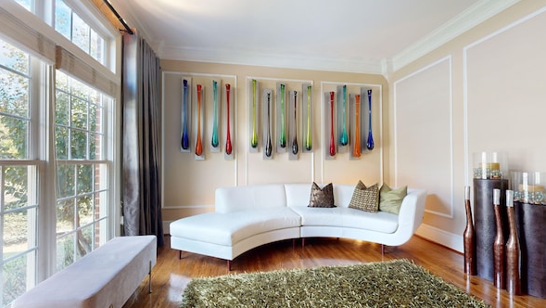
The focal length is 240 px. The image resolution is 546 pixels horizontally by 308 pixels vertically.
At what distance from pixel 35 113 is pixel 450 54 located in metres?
4.12

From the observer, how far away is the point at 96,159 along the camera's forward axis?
7.30 ft

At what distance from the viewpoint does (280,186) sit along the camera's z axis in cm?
345

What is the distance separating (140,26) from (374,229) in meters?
3.61

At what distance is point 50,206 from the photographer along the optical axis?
1.59 m

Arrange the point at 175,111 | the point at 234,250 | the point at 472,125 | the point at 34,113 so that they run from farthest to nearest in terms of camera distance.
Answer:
the point at 175,111
the point at 472,125
the point at 234,250
the point at 34,113

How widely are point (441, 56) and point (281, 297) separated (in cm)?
340

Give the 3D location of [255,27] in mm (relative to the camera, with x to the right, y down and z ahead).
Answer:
(-214, -1513, 2852)

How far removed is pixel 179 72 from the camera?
3417 millimetres

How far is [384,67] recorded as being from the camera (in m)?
3.91

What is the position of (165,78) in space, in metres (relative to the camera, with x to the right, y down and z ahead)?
(-1.55, -1.08, 3.38)

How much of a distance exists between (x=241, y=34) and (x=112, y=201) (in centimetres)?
245

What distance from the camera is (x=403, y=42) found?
10.8 ft

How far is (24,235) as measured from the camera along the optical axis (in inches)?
56.8

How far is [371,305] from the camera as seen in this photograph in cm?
165

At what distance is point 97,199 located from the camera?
2.22 m

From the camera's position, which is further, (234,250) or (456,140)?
(456,140)

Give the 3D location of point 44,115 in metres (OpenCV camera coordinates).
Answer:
(-1.55, -0.26, 1.58)

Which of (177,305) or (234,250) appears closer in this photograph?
(177,305)

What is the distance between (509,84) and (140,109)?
374 cm

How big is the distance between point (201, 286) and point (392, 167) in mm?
3342

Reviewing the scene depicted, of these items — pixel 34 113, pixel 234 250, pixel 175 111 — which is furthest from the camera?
pixel 175 111

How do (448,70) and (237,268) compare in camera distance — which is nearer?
(237,268)
